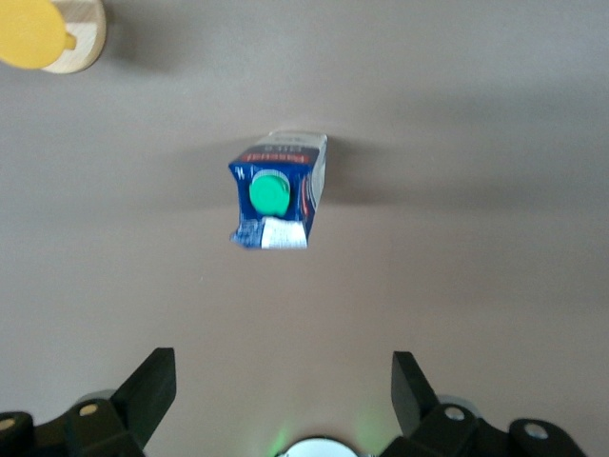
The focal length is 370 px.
Less than 200 cm from the camera: is that where point (x=230, y=419) is? True or false?
=> True.
Does the milk at (x=277, y=195) lie beyond 50 cm of the camera? True or false?
=> False.
Between point (x=171, y=291) and the yellow cup at (x=33, y=29), which is at greater depth?
=> Point (x=171, y=291).
Find the depth of point (x=491, y=174).
=> 47.0 cm.
Quick check: how far is the yellow cup at (x=33, y=29) from the milk at (x=277, y=195)?
=> 26.7 cm.
what depth is point (x=223, y=149) at
=> 48.7 cm.
please estimate depth for point (x=540, y=228)
=> 49.1 cm.
